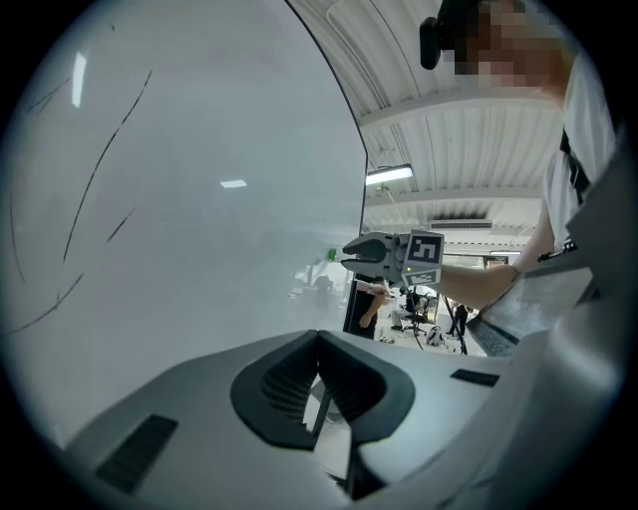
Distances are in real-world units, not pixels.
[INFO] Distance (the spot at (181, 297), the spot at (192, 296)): 1.1 centimeters
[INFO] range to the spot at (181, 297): 10.6 centimeters
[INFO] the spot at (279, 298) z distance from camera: 22.5 centimeters
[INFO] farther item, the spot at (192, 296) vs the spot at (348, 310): The spot at (348, 310)
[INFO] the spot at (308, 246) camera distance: 28.2 centimeters
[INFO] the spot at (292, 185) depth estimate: 22.8 centimeters
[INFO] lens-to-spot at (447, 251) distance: 420.0 centimeters
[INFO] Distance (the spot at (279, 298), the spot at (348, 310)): 37.1 centimeters
